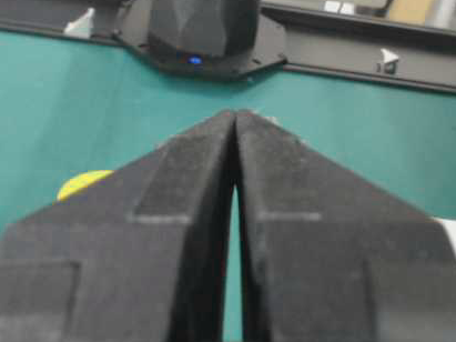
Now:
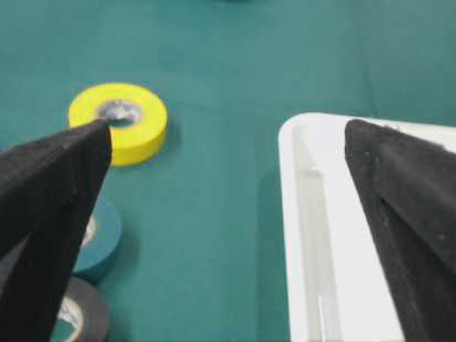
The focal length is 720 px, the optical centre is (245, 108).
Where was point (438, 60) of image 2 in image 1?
[416, 156]
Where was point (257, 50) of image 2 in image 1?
hidden
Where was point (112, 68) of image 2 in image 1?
[101, 157]
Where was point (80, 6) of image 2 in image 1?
[72, 98]
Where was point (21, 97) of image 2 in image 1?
[12, 183]
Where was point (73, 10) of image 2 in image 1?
[65, 102]
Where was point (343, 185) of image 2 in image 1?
hidden
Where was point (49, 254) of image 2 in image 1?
on the gripper
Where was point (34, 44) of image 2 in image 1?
[27, 133]
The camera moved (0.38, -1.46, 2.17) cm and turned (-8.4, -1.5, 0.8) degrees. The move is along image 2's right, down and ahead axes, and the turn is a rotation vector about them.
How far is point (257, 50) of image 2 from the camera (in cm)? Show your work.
Match in image 1: hidden, so can't triangulate
Estimated depth ≈ 66.5 cm
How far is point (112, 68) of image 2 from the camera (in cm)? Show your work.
Match in image 1: (101, 157)
Lens distortion: small
Without the rotation = (101, 157) rotated by (8.4, 1.5, -0.8) degrees = (120, 53)
Shift in y = 53 - 68 = -15 px
Pixels from centre = 53 - 108 = -55 px
Depth = (focal length × move down - pixels from centre × move ahead) / shift = (720 × (-1.46) - (-55) × 2.17) / (-15) = (-1051.2 - (-119.35)) / (-15) = -931.85 / (-15) = 62.1 cm
